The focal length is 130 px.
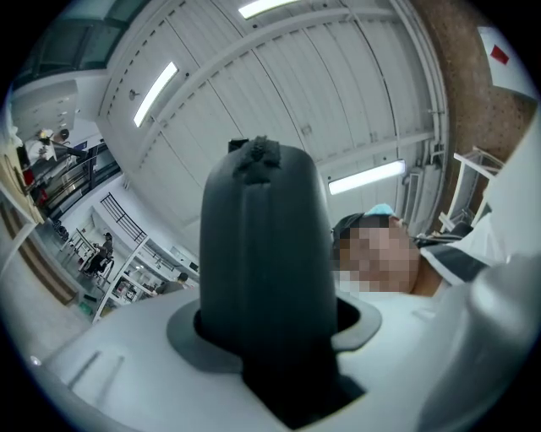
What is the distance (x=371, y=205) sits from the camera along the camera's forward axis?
2.18m

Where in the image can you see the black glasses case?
(264, 252)
